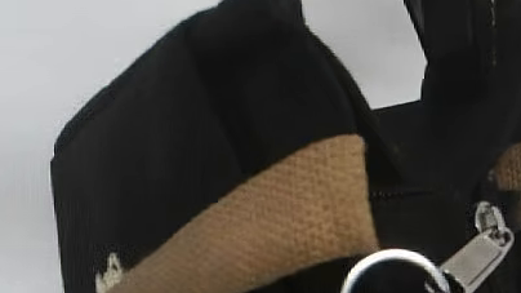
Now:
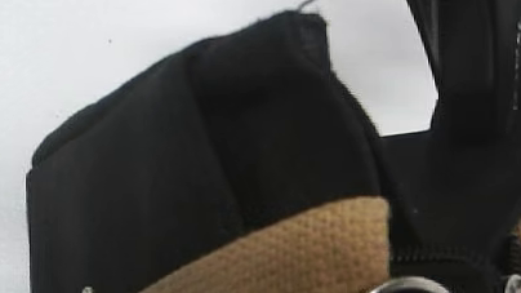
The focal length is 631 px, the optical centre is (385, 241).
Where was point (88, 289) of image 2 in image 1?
[113, 255]
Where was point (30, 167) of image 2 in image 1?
[53, 154]
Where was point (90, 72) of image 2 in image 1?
[104, 65]
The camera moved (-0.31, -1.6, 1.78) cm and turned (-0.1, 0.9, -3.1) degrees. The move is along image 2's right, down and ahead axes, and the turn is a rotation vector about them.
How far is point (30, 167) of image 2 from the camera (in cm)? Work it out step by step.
In image 1: (53, 154)
Lens distortion: small
Corrected for the turn = (53, 154) rotated by (0.1, -0.9, 3.1) degrees = (45, 134)
Disparity in y = 134 - 167 = -33 px
Pixels from centre = 134 - 241 = -107 px
Depth = (focal length * move down - pixels from centre * move ahead) / disparity = (631 * (-1.6) - (-107) * 1.78) / (-33) = (-1009.6 - (-190.46)) / (-33) = -819.14 / (-33) = 24.8 cm
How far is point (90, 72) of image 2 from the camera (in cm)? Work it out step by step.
In image 1: (104, 65)
Lens distortion: small
Corrected for the turn = (104, 65) rotated by (0.1, -0.9, 3.1) degrees = (102, 47)
Disparity in y = 47 - 72 = -25 px
Pixels from centre = 47 - 241 = -194 px
Depth = (focal length * move down - pixels from centre * move ahead) / disparity = (631 * (-1.6) - (-194) * 1.78) / (-25) = (-1009.6 - (-345.32)) / (-25) = -664.28 / (-25) = 26.6 cm
